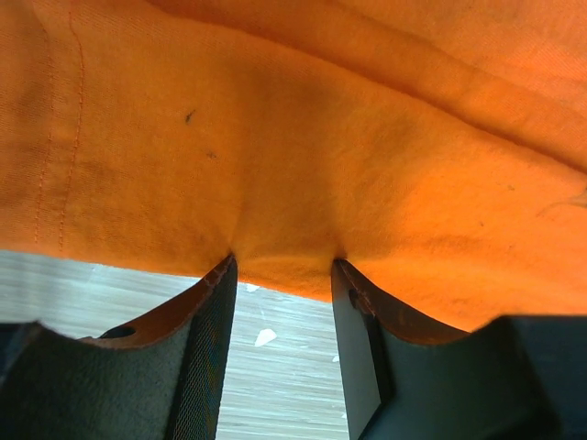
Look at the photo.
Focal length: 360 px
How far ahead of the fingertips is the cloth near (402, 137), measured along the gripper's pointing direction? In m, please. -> about 0.025 metres
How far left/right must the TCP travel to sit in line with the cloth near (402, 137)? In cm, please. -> 4.3 centimetres right
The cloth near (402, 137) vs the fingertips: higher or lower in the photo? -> higher
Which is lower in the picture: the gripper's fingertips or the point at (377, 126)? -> the gripper's fingertips
